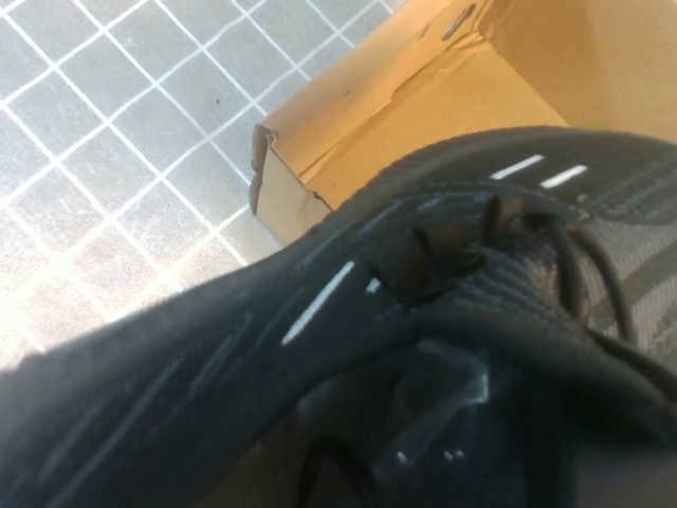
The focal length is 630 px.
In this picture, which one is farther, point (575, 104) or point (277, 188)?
point (575, 104)

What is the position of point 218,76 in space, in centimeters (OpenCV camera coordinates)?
(-7.2, -12.0, 41.5)

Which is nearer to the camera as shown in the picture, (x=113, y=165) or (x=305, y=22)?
(x=113, y=165)

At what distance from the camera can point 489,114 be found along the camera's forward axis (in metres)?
0.41

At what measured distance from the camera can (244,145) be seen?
408 mm

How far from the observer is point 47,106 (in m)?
0.40

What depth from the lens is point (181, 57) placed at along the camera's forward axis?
0.41 meters

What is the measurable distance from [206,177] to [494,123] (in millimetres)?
187

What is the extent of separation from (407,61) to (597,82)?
12.5 centimetres

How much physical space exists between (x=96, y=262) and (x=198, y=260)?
0.06 m

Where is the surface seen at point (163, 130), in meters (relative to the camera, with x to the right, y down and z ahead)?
(-0.104, -0.082, 0.402)

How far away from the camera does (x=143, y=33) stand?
1.359ft

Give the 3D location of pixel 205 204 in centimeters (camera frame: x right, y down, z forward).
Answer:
(-7.7, -3.5, 39.6)

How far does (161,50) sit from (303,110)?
0.17 metres

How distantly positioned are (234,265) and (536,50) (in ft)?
0.76

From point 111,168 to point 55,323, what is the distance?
0.323ft

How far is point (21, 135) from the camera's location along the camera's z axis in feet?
1.28

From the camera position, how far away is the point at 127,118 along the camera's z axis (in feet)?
1.32

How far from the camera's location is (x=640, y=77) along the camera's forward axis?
362 millimetres

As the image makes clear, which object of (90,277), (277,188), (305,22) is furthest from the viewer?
(305,22)

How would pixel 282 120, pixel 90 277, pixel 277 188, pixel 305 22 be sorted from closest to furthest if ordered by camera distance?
pixel 282 120 < pixel 277 188 < pixel 90 277 < pixel 305 22

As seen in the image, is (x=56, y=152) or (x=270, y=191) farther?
(x=56, y=152)

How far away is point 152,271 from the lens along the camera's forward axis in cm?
38.3
